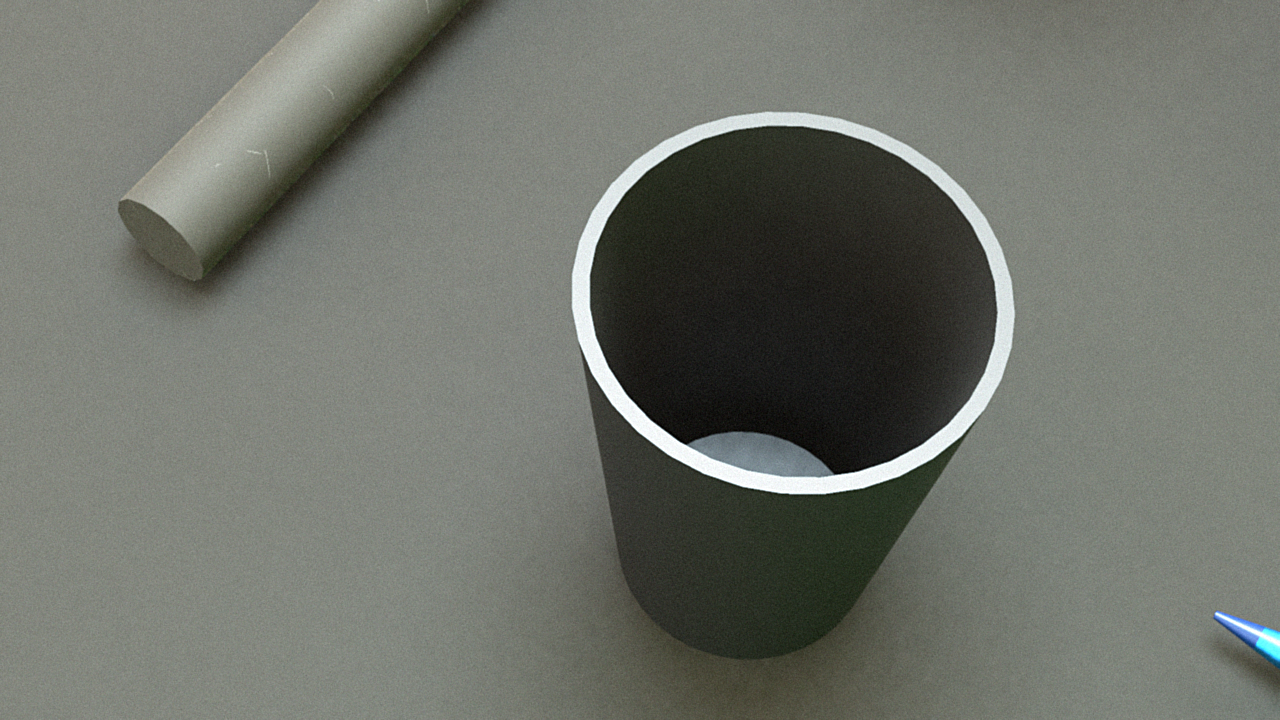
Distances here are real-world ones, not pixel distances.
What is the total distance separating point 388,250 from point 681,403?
86mm

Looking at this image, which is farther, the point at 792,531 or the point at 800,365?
the point at 800,365

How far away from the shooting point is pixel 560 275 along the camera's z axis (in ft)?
1.743

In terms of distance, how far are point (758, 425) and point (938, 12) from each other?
5.13 inches

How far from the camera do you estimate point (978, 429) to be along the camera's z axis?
1.695ft

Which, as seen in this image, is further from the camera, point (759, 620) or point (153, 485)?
point (153, 485)

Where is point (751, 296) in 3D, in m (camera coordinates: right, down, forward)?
(0.023, -0.013, 0.469)

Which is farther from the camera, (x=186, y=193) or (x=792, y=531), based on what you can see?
(x=186, y=193)

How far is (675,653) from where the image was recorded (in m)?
0.487

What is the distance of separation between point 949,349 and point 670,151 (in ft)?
0.216

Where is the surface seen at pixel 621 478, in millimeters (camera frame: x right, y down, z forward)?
(-3, 22, 428)

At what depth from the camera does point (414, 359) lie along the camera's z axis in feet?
1.702

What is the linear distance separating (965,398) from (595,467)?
11.5cm

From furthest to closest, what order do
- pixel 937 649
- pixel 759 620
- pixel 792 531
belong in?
pixel 937 649, pixel 759 620, pixel 792 531

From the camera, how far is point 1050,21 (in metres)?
0.574

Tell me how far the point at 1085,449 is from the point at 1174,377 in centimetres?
2.9

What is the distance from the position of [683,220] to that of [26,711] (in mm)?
171

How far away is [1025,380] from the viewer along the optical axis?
1.717ft

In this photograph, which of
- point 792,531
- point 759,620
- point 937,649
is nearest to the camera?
point 792,531

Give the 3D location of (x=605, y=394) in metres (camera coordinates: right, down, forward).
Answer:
(-0.006, 0.006, 0.398)

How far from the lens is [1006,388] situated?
522 millimetres

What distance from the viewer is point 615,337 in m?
0.444

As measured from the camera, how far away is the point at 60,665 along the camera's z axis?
1.574 feet
